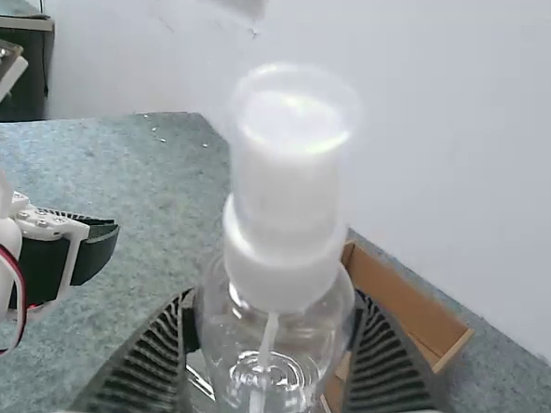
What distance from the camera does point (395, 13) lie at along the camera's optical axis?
0.486m

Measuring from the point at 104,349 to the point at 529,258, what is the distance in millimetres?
420

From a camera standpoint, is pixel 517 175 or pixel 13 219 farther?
pixel 517 175

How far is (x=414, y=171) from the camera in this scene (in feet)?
1.659

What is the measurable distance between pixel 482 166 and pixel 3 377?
1.546ft

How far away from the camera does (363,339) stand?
0.103 meters

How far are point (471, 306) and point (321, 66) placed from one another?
0.361m

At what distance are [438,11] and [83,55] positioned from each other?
0.854 m

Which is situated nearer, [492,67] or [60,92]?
[492,67]

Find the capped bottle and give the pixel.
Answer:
(272, 313)

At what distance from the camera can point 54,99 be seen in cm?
117.5

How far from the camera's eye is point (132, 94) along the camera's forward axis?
908mm

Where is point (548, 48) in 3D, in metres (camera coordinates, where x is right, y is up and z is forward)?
(0.260, 0.150, 0.392)

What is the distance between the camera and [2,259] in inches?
6.91

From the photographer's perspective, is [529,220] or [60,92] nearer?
[529,220]

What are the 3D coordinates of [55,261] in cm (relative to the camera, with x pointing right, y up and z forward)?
(-10.1, -2.6, 19.8)

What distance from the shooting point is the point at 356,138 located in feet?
1.808

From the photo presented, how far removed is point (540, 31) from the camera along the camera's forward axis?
1.295 feet
